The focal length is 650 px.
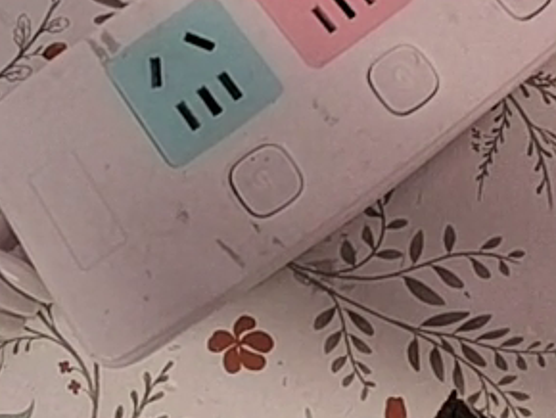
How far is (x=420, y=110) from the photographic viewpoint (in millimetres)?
155

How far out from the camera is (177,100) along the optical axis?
0.158m

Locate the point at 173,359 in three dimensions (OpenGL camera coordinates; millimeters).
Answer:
(-29, -43, -183)

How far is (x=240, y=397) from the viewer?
0.181m

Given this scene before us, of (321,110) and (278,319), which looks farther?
(278,319)

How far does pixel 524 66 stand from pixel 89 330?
12.6 centimetres

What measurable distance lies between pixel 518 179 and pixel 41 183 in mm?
132

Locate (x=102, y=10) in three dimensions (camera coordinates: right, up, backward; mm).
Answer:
(-55, 62, -193)

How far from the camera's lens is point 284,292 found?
0.601 feet

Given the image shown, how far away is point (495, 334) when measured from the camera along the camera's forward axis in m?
0.179

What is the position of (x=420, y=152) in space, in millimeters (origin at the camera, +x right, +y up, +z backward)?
(34, 13, -155)

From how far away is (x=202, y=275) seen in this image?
0.154 meters

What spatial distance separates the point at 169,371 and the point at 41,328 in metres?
0.041

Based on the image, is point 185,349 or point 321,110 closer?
point 321,110

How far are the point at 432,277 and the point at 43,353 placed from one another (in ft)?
0.379

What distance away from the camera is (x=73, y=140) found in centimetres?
15.8

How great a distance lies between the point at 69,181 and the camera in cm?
15.7

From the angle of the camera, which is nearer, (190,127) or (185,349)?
(190,127)

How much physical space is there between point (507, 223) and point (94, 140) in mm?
116

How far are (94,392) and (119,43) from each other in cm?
10.1

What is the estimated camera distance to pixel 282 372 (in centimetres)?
18.1
